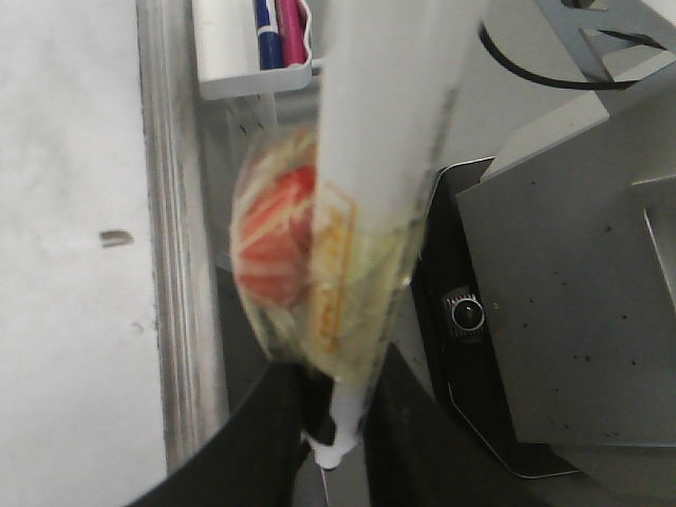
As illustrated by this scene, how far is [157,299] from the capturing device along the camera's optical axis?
6.72 inches

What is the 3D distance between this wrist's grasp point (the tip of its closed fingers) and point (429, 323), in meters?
0.812

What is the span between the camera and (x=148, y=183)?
178 mm

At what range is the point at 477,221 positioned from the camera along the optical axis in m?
0.810

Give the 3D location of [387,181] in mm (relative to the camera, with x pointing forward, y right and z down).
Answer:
(63, 6, -6)

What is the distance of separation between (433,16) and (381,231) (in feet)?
0.101

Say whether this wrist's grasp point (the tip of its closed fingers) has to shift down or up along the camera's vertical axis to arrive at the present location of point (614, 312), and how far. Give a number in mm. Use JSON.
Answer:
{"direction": "down", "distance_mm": 45}

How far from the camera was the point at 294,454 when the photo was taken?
0.085m

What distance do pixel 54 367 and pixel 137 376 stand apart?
0.024 m

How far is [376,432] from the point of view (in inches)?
3.70

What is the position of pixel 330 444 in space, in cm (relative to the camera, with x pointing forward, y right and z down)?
(10.6, -0.2, 4.3)

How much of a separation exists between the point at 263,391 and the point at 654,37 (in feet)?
1.366

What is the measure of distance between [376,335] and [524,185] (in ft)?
2.035

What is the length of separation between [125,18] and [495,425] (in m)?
0.793

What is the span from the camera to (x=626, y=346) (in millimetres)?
502

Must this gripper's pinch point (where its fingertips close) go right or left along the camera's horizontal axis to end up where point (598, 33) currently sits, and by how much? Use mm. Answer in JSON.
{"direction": "right", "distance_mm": 200}

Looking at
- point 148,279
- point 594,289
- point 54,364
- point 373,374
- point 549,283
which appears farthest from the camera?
point 549,283

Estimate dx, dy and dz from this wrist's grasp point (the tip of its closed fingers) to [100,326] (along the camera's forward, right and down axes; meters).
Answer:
(0.042, -0.071, -0.005)

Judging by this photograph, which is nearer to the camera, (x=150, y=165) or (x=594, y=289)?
(x=150, y=165)

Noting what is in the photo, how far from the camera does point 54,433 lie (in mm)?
144

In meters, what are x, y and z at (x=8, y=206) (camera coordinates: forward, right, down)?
(0.149, -0.093, -0.007)

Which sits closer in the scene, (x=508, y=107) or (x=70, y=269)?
(x=70, y=269)

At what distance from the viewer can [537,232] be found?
635 millimetres

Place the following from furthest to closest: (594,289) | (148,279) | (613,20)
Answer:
1. (594,289)
2. (613,20)
3. (148,279)

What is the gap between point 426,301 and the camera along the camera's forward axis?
2.977 ft

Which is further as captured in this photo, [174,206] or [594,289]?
[594,289]

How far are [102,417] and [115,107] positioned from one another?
10.0cm
